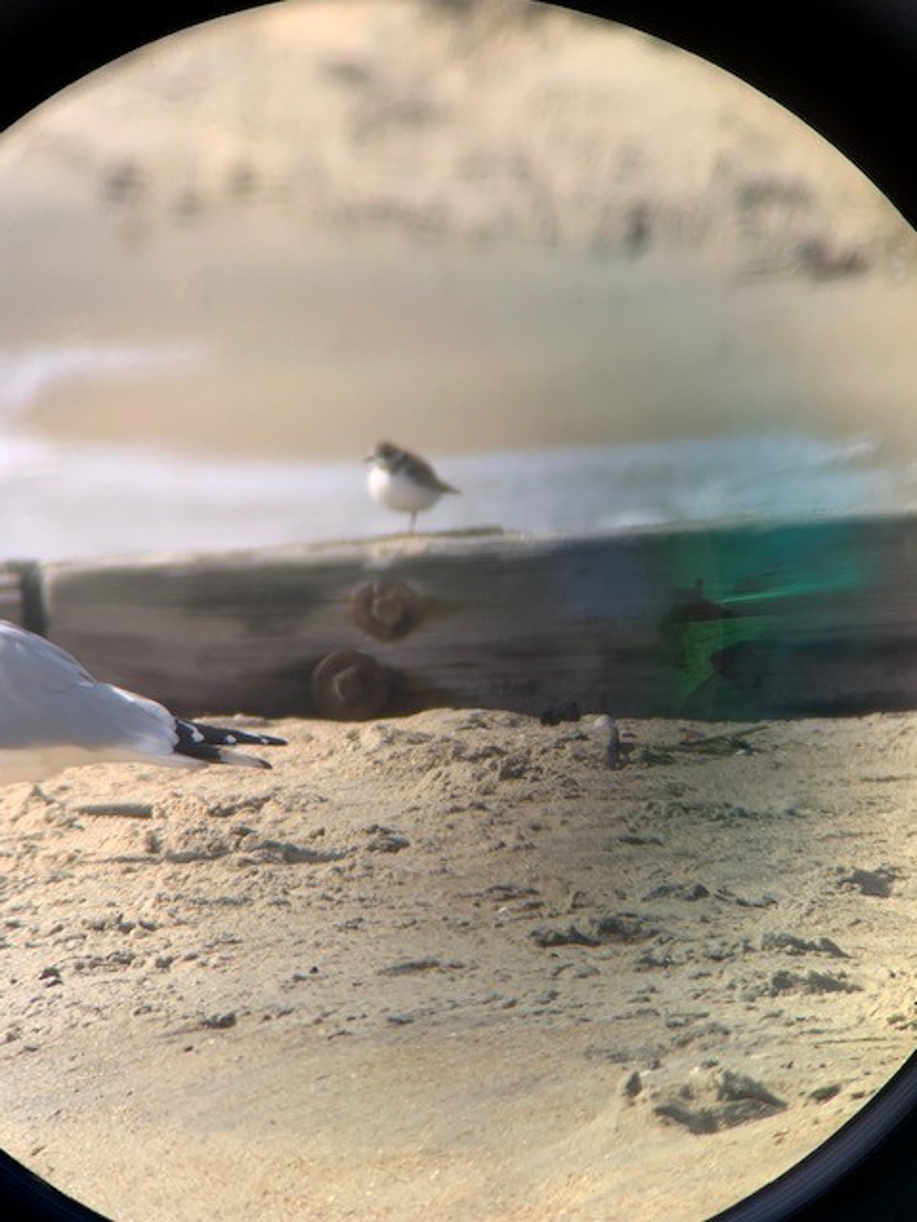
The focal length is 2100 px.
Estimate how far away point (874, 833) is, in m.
2.893
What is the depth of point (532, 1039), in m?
2.902
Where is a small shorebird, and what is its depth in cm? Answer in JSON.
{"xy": [404, 482], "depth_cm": 284.9}
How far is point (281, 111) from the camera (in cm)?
283.1
